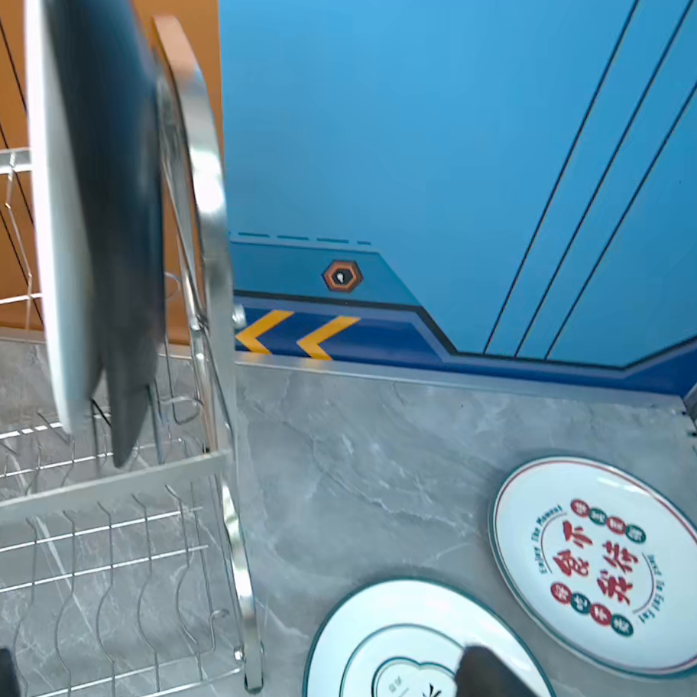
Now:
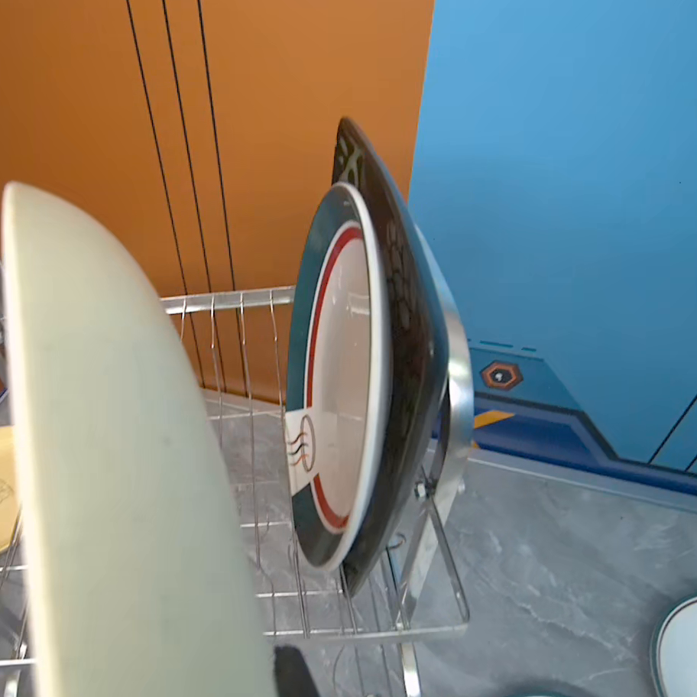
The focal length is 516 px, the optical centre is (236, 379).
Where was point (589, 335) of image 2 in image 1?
[416, 220]
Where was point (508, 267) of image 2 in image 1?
[331, 148]
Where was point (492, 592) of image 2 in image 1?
[345, 493]
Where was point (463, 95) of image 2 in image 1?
out of view
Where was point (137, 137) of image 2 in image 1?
out of view
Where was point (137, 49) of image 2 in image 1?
out of view
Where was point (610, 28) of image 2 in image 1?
out of view
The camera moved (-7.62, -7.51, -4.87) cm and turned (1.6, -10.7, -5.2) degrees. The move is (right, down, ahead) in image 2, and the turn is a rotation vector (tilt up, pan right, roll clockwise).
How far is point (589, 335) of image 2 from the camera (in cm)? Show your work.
In image 1: (416, 220)
Lens distortion: small, but non-square pixels can throw off triangulation
Estimated depth ≈ 54.5 cm
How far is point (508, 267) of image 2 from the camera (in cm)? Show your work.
In image 1: (331, 148)
Lens distortion: small, but non-square pixels can throw off triangulation
Estimated depth ≈ 52.7 cm
